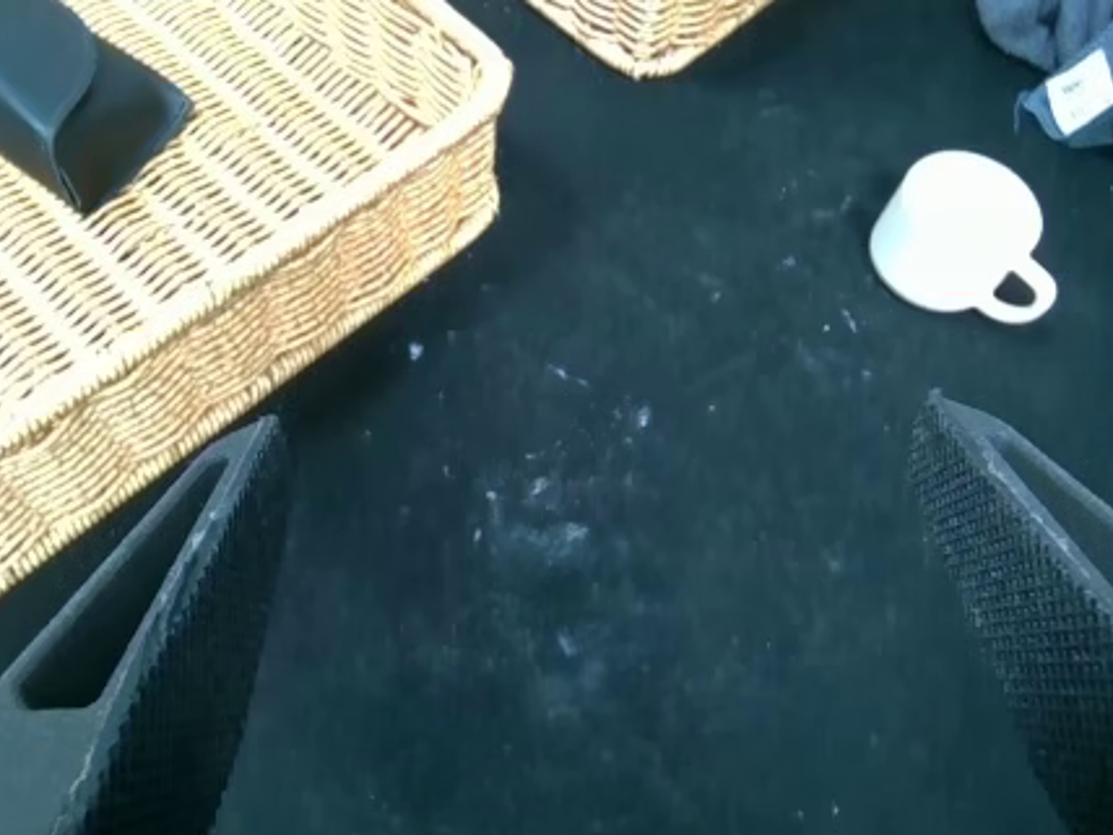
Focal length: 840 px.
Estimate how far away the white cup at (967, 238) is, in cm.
33.3
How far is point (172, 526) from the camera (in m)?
0.093
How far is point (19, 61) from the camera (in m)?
0.310
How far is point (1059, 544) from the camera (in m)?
0.097
